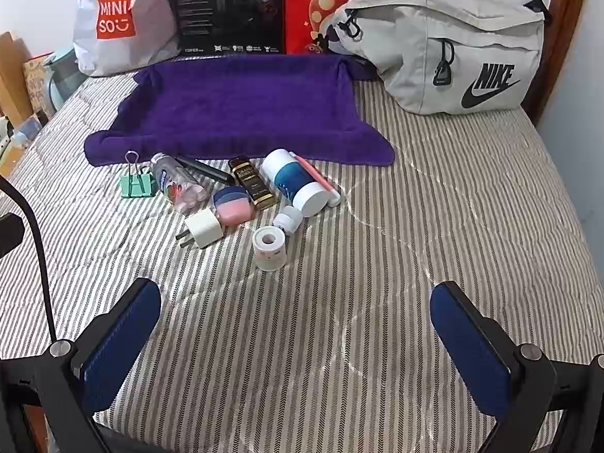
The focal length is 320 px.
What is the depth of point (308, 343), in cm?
24.0
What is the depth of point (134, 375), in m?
0.214
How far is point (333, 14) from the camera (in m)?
0.461
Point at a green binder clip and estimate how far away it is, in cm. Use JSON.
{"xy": [136, 185], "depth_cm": 34.1}
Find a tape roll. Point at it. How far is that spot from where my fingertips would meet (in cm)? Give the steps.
Where the fingertips would meet: pixel (298, 277), depth ≈ 12.9 cm
Tape roll: pixel (268, 240), depth ≈ 28.1 cm
Ahead = object depth - fingertip depth = 28.1 - 12.9 = 15.2 cm
Right of the fingertips ≈ -2.6 cm
Down from the fingertips ≈ 0.9 cm
Total distance = sqrt(ahead^2 + right^2 + down^2) = sqrt(15.2^2 + (-2.6)^2 + 0.9^2) = 15.4 cm
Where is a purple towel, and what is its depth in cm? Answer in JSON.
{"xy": [253, 104], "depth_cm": 45.1}
